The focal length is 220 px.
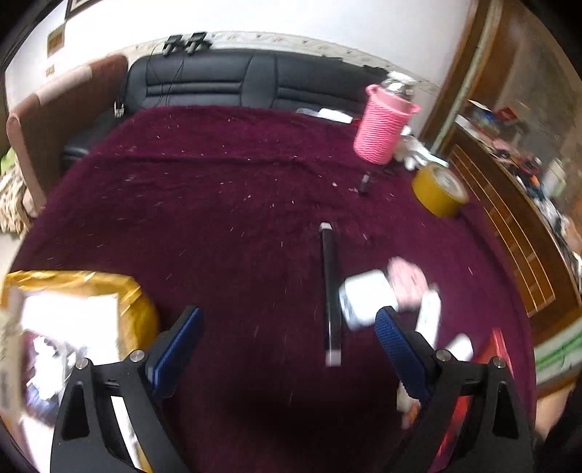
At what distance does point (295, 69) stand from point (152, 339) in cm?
134.7

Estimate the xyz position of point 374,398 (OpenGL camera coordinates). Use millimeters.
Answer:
(73, -133, -151)

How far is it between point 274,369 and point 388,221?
23.9cm

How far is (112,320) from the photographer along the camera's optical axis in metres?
0.12

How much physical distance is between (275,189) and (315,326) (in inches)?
7.00

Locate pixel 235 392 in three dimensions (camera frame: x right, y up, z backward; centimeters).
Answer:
(-4.2, -11.2, -14.0)

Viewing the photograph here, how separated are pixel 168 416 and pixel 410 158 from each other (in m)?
0.55

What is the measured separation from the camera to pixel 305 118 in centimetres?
45.1

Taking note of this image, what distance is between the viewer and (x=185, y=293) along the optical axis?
181 mm

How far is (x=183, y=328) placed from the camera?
85 mm

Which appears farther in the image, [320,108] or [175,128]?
[320,108]

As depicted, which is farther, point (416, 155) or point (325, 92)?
point (325, 92)

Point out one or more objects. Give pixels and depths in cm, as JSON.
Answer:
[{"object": "black pen", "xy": [330, 291], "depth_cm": 19.5}]

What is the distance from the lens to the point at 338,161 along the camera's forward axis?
1.173ft

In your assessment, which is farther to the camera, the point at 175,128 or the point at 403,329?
the point at 175,128

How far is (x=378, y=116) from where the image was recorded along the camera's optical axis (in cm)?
31.5

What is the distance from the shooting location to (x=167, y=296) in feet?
0.57

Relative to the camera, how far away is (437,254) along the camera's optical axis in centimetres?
27.3
